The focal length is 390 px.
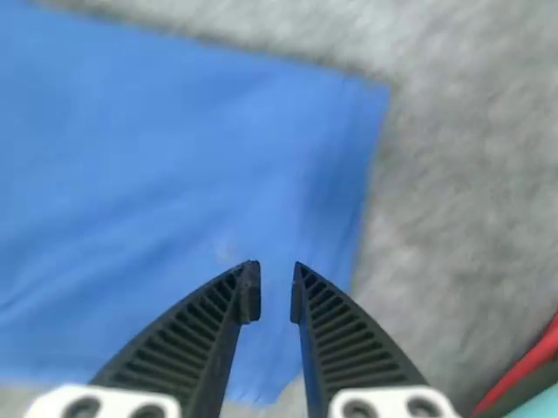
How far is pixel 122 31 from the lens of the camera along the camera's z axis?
0.165 metres

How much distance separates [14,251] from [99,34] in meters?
0.107

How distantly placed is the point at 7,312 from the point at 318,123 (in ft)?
0.574

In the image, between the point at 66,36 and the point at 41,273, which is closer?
the point at 66,36

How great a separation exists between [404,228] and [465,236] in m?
0.030

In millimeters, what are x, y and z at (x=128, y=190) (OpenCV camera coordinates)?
(-72, -9, 179)

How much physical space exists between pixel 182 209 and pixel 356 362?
4.67 inches

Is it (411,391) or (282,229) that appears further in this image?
(282,229)

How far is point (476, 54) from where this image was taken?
0.567ft

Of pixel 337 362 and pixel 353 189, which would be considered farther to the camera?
pixel 353 189

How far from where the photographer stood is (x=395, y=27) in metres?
0.169

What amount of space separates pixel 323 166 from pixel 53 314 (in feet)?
0.489

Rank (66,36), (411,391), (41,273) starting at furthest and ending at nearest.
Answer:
(41,273) → (66,36) → (411,391)

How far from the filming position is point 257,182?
7.11 inches

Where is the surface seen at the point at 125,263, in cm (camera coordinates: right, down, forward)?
(-7.7, 2.6, 18.7)

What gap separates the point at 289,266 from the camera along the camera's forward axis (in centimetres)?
19.0

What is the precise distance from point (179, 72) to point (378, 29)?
8.8 centimetres

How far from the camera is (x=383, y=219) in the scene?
187 mm

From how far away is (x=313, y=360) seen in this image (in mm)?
91

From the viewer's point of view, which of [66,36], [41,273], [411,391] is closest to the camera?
[411,391]

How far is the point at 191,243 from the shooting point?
0.609ft

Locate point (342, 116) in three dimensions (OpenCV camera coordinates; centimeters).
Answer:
(2.4, -4.2, 17.6)

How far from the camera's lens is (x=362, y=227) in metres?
0.187
